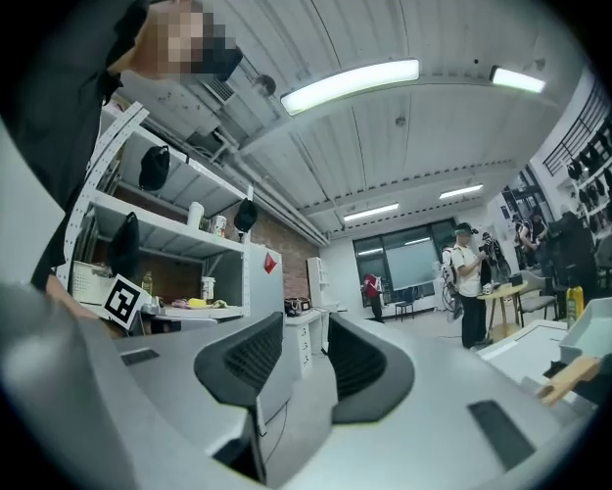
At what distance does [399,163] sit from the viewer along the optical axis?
2.140 meters

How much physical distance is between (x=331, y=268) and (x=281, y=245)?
242.4 centimetres

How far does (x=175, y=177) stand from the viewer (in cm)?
78.2

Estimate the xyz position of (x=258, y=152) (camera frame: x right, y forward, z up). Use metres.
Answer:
(-0.664, 1.836, 1.305)

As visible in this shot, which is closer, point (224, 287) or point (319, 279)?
point (224, 287)

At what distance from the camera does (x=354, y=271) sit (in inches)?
176.34

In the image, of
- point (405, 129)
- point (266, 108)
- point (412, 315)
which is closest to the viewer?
point (266, 108)

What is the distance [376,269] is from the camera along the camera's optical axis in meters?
4.355

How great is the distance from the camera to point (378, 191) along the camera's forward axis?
108.43 inches

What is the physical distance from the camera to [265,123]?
4.734 ft

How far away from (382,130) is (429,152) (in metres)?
1.088

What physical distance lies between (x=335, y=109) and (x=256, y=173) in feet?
3.924

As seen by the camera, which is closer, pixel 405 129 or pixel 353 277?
pixel 405 129

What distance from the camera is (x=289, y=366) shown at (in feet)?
4.687

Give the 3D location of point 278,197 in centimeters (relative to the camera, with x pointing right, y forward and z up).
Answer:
(-43.7, 227.2, 75.7)

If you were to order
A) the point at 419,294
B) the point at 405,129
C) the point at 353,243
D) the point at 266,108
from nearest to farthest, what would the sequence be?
the point at 266,108
the point at 405,129
the point at 419,294
the point at 353,243

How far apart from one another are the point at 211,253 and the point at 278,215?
5.958 feet

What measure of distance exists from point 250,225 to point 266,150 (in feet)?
4.642

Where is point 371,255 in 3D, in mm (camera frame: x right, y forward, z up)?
(2117, 4541, -335)

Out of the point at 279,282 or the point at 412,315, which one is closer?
the point at 279,282

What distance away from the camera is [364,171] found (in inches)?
93.49

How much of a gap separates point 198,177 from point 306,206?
264.2 centimetres

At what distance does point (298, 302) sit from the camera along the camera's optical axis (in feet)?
7.147
